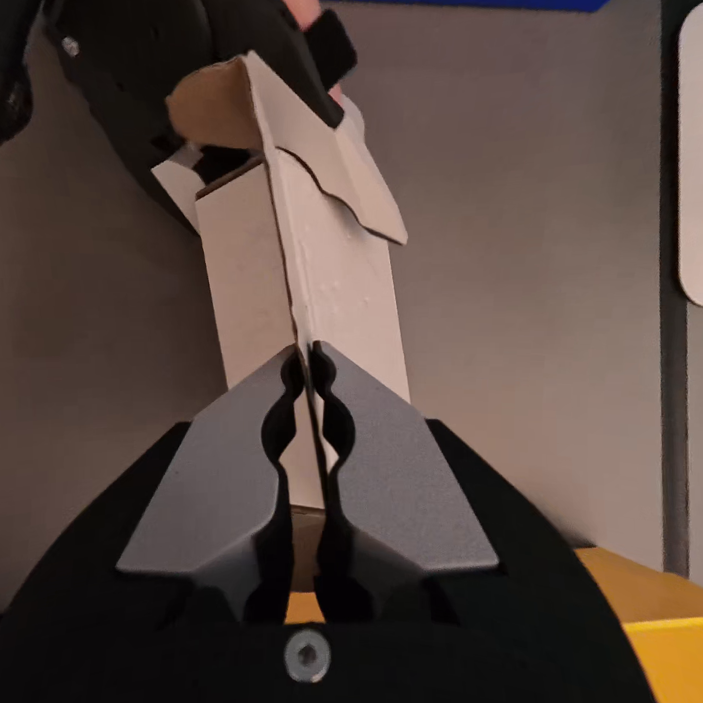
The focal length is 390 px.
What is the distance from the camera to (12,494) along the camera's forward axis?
228 mm

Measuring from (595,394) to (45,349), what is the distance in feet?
1.30

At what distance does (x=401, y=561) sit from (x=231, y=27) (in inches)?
6.98

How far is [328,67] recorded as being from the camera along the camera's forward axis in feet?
0.57

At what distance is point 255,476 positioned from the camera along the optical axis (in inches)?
3.06

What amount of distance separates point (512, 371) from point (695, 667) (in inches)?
8.41

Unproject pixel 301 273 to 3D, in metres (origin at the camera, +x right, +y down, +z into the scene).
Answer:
(-0.021, -0.029, 0.154)

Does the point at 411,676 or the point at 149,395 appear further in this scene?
the point at 149,395

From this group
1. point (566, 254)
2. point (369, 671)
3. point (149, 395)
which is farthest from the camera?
point (566, 254)

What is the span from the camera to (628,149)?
33.4 cm

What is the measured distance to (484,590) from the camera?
0.200ft

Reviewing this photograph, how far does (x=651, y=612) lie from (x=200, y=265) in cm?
32.9

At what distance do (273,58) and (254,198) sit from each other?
0.05 m

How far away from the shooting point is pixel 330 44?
173 mm

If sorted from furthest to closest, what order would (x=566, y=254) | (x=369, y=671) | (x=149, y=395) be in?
(x=566, y=254) > (x=149, y=395) > (x=369, y=671)

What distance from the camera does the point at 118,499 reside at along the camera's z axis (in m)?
0.07

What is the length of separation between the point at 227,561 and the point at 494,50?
371 millimetres

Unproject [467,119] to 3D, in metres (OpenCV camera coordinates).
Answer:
(0.079, -0.163, 0.305)

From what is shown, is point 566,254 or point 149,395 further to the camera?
point 566,254

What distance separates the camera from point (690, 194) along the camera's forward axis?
13.40 inches

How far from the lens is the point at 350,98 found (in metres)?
0.29

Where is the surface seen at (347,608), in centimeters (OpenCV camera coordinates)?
(-0.3, 14.0, 20.2)
